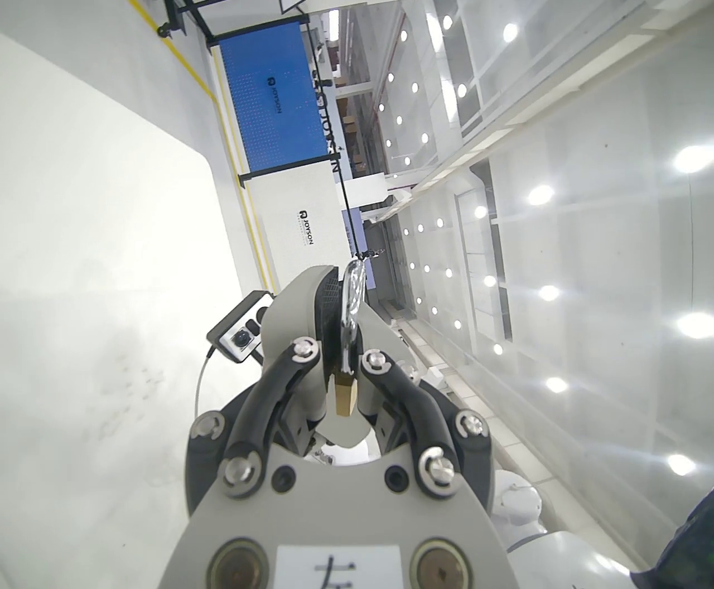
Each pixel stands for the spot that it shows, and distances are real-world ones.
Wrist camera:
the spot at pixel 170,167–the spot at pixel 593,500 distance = 24.8 ft
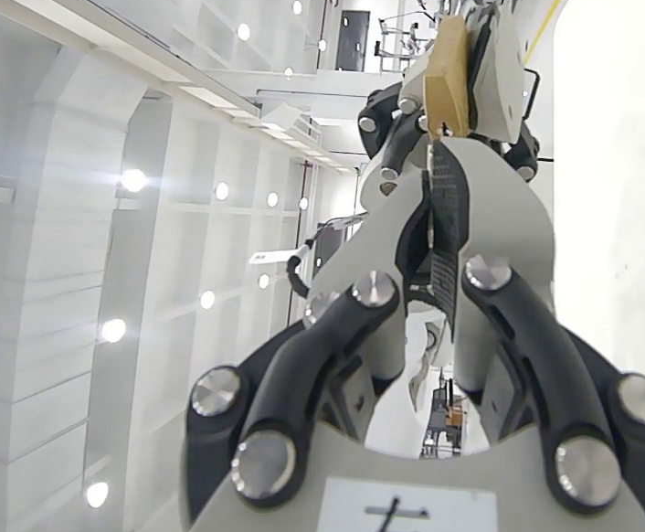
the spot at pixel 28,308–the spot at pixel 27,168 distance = 3.4 ft
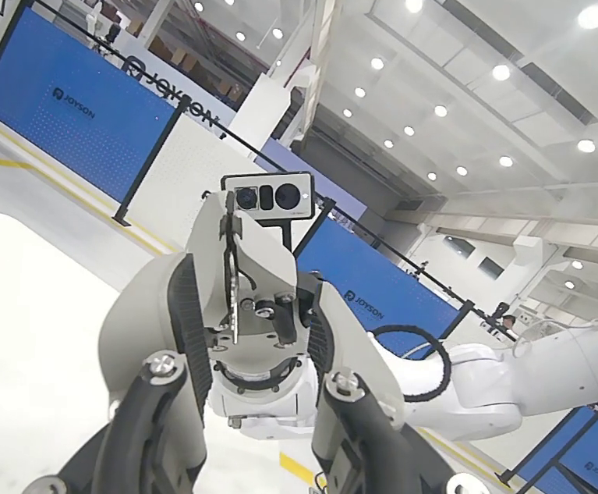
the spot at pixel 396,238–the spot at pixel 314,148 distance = 7.2 ft
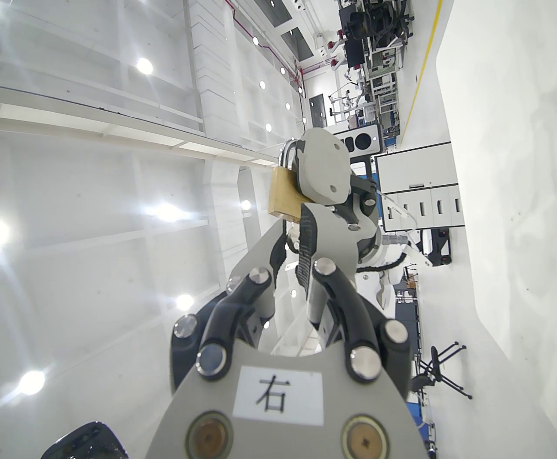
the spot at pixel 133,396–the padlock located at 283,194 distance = 13.7 ft
